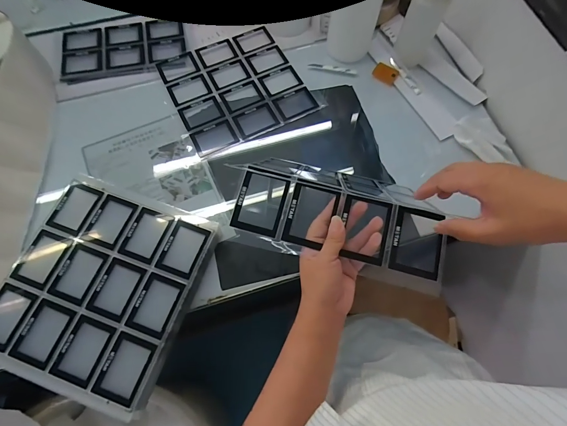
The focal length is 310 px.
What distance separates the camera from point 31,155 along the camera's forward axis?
0.59 meters

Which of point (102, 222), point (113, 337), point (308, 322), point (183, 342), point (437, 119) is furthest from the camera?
point (183, 342)

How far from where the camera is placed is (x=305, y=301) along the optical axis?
36.0cm

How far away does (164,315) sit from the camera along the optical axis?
47.1 cm

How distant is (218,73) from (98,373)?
1.982 feet

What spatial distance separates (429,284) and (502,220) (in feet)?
0.41

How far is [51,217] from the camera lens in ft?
1.73

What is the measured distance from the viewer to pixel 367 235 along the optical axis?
39.8cm

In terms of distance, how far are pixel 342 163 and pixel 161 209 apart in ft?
1.15

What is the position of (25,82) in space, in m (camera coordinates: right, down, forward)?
(-0.484, -0.245, 0.586)

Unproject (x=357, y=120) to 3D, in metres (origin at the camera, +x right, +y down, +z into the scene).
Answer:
(0.154, -0.191, 0.647)

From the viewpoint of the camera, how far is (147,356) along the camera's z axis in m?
0.46

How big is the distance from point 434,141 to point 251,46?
45.8 cm

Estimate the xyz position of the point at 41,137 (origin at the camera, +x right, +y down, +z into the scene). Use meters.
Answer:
(-0.466, -0.145, 0.601)

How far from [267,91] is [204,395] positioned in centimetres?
76.1

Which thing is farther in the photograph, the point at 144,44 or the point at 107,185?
the point at 144,44

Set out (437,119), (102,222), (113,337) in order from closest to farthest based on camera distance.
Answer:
(113,337), (102,222), (437,119)

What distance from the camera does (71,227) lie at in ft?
1.69

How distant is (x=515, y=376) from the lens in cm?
80.5

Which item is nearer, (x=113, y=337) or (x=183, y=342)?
(x=113, y=337)

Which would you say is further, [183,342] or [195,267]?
[183,342]

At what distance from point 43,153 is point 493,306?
1.10 metres

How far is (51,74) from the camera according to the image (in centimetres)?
67.5
